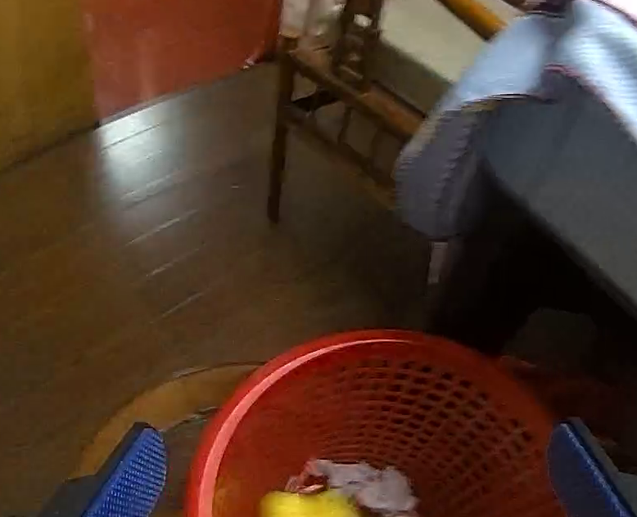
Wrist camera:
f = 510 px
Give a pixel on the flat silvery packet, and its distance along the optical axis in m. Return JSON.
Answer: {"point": null, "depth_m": null}
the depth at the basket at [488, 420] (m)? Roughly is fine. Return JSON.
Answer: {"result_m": 0.28}
